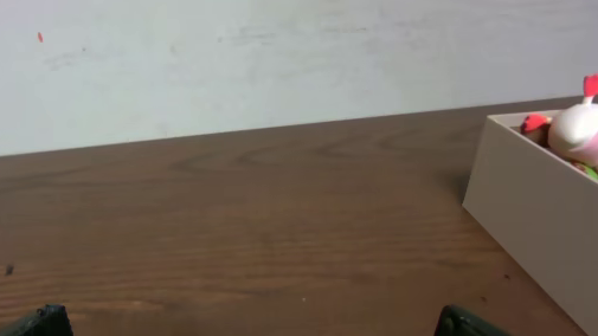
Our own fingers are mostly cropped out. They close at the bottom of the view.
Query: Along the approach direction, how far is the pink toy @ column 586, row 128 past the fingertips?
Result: ~238 mm
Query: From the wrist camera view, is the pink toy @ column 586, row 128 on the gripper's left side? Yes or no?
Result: no
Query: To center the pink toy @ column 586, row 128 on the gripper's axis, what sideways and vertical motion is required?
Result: right by 285 mm, then down by 22 mm
